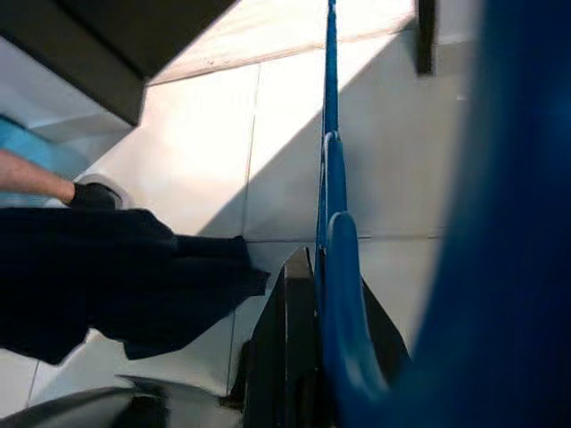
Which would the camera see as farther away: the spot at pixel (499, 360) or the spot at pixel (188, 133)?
The spot at pixel (188, 133) is further away.
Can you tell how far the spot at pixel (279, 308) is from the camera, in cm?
I'd estimate 7.7 cm.
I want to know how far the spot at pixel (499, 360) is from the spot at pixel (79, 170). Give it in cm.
Just about 114.0 cm.
